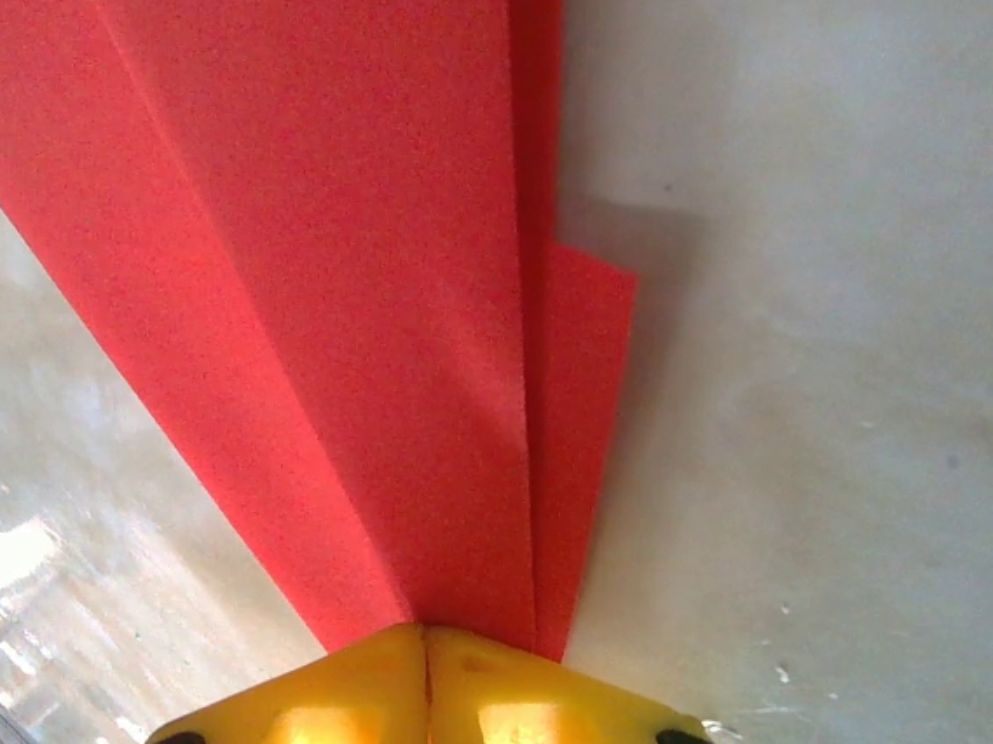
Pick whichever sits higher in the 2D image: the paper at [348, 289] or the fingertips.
In the 2D image, the paper at [348, 289] appears higher than the fingertips.
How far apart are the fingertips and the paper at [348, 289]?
Estimated at 5.2 cm.
